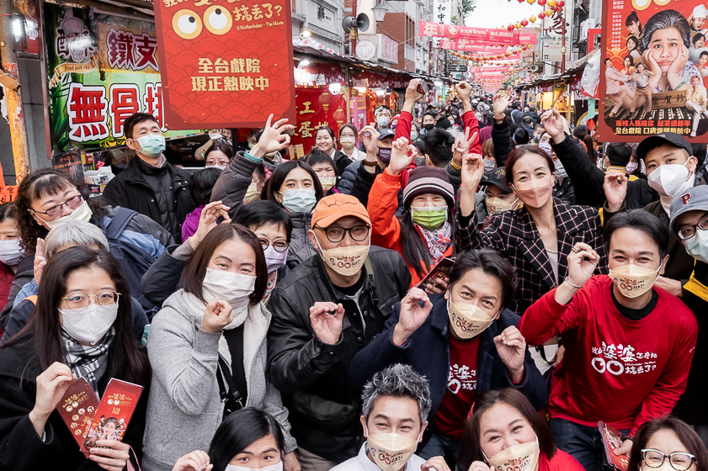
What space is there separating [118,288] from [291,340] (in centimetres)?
81

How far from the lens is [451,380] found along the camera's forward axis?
332cm

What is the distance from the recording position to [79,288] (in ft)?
9.80

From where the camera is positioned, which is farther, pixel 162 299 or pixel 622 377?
pixel 162 299

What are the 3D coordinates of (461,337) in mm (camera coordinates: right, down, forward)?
(555, 512, 3214)

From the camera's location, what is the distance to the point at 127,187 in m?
6.32

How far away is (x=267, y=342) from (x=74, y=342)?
2.74 ft

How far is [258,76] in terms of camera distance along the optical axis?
582 centimetres

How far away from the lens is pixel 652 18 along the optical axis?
5990mm

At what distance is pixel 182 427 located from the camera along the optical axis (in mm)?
3030

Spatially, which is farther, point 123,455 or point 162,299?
point 162,299

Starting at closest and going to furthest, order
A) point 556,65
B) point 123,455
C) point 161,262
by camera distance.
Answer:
1. point 123,455
2. point 161,262
3. point 556,65

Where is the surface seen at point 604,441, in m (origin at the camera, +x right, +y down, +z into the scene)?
(1.28, 1.05, 3.17)

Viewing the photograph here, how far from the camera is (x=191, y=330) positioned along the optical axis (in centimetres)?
310

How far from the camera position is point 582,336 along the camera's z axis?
10.7ft

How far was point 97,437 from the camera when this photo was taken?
8.66 ft

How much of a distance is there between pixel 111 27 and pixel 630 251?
974 cm

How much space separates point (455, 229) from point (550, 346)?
3.76 ft

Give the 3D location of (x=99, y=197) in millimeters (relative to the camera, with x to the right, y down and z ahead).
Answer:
(-2241, -332, 6401)

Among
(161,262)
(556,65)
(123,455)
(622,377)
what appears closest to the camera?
(123,455)

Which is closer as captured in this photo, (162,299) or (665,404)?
(665,404)

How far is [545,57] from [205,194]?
1815 inches

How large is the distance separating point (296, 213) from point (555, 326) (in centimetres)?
234
